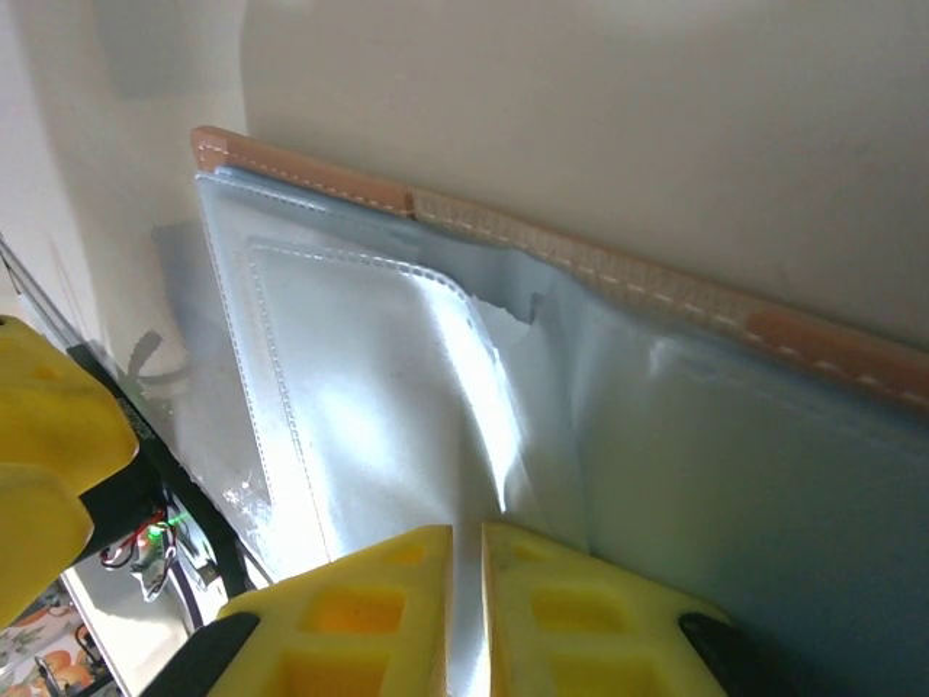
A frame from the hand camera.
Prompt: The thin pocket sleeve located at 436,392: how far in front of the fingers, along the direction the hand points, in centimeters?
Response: 0.5

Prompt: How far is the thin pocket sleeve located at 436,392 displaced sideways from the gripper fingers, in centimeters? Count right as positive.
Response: -0.5

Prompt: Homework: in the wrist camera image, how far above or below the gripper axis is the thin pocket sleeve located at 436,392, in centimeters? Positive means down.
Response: -2.7

